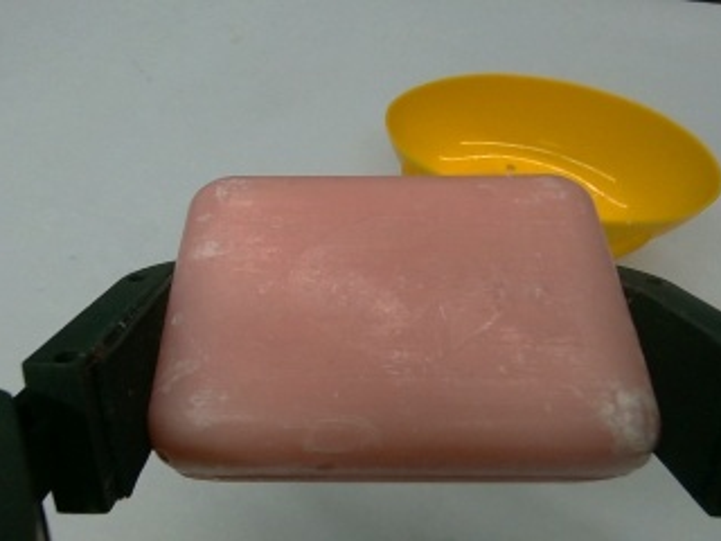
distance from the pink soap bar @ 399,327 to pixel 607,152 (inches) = 7.1
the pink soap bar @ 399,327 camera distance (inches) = 2.9
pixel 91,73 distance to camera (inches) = 13.9
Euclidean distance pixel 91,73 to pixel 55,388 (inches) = 14.4
